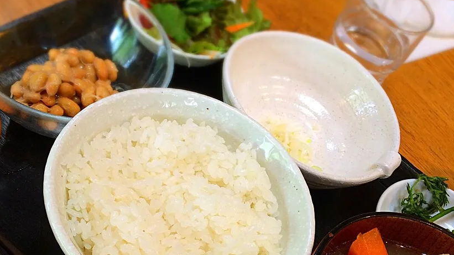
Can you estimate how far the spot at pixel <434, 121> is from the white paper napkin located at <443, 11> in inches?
around 5.1 inches
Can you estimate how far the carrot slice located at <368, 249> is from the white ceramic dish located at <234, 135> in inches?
around 3.8 inches
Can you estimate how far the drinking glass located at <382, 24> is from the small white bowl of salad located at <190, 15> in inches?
around 5.4 inches
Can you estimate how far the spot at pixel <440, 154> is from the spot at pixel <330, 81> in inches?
around 3.3 inches
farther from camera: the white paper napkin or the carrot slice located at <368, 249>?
the white paper napkin
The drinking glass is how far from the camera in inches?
around 20.2 inches
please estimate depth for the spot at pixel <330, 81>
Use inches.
around 18.6 inches
